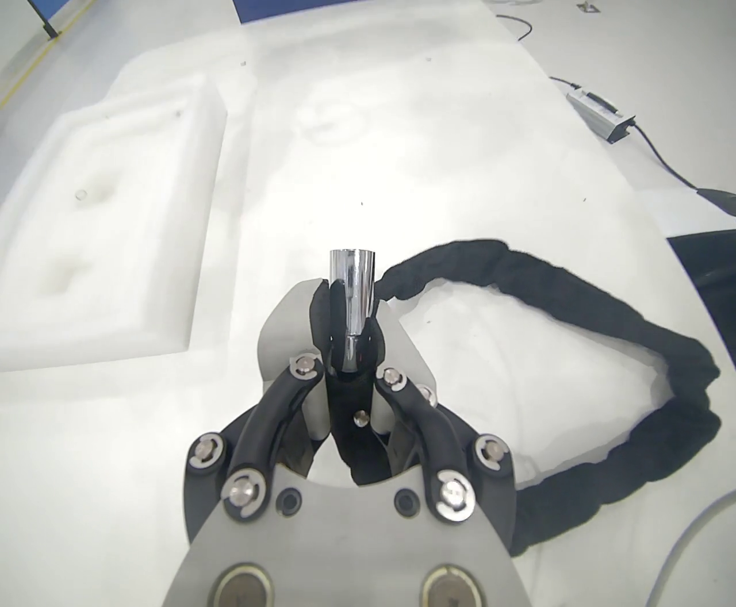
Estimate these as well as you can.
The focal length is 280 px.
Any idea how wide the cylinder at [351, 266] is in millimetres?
17mm
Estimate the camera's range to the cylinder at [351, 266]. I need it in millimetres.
114mm
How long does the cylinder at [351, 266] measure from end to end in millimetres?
50mm
